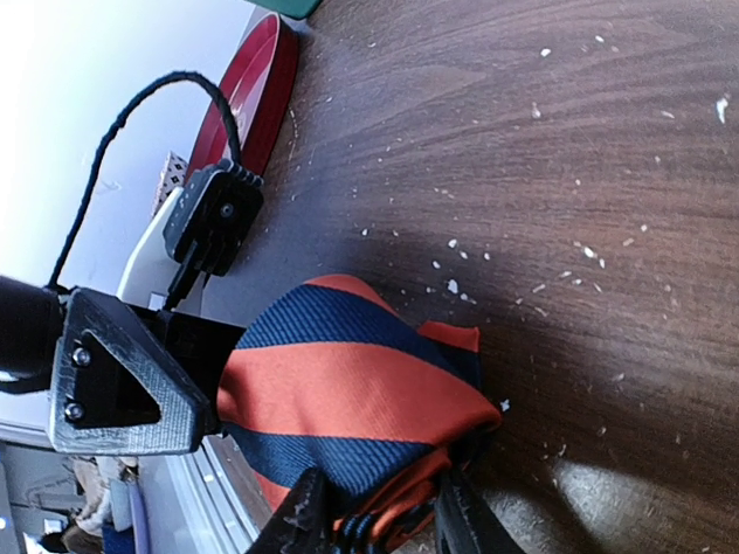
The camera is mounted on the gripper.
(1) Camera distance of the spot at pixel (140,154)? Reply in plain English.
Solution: Estimated at 61.5 centimeters.
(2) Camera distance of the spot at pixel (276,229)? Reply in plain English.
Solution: Estimated at 26.7 centimeters.
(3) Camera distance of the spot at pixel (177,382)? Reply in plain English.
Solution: Estimated at 10.8 centimeters.
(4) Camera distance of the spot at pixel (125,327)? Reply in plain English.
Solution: Estimated at 11.9 centimeters.
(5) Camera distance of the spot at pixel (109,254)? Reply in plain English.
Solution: Estimated at 61.3 centimeters.
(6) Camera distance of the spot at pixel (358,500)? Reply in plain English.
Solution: Estimated at 7.6 centimeters.
